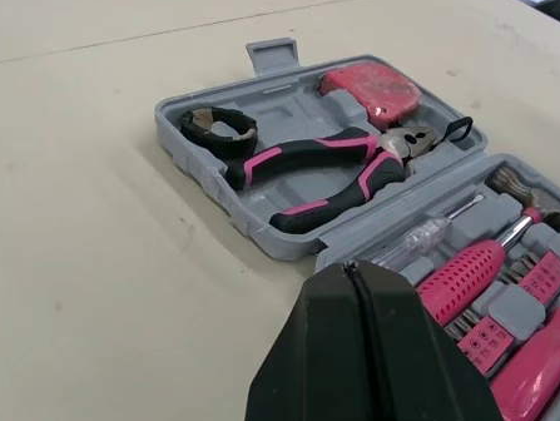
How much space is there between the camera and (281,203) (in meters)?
0.25

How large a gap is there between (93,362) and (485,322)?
0.17 m

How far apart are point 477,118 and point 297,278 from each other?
0.850 ft

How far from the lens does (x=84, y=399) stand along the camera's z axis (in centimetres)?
17.1

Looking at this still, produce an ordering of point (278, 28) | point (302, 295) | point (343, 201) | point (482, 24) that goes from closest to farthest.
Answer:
point (302, 295) < point (343, 201) < point (278, 28) < point (482, 24)

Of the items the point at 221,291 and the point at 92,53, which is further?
the point at 92,53

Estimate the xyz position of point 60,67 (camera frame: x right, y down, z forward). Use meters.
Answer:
(-0.133, -0.087, 0.311)

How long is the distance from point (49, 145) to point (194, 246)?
0.10 metres

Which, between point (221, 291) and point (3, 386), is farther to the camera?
point (221, 291)

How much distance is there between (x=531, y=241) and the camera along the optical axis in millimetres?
270

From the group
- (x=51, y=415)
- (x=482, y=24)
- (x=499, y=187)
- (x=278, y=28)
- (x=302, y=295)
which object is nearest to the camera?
(x=302, y=295)

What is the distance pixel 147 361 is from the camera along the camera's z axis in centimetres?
18.6

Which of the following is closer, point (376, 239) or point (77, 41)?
point (376, 239)

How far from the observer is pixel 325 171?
0.908 feet

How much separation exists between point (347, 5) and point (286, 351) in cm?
50.9

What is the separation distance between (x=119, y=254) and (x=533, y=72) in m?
0.48

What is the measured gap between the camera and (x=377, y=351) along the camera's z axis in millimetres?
65

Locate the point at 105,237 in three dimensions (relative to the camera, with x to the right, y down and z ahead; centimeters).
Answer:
(-7.7, 1.3, 22.2)

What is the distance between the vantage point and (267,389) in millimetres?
65

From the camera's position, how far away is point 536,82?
49.8 cm

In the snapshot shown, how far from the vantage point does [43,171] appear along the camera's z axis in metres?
0.24

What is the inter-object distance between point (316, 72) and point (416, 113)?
77 millimetres

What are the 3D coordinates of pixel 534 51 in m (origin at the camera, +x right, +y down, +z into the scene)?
(0.301, -0.187, 0.567)
